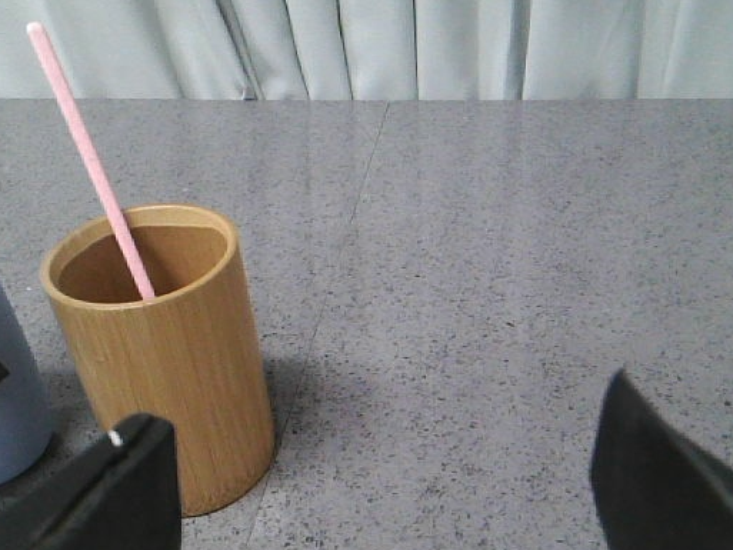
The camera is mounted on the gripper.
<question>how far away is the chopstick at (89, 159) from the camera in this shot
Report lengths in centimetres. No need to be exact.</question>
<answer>32 centimetres.</answer>
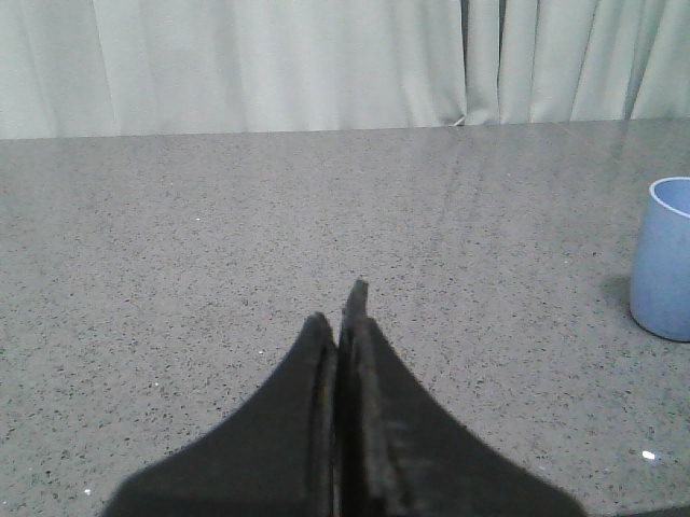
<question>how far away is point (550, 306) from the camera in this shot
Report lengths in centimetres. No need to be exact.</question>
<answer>43 centimetres.</answer>
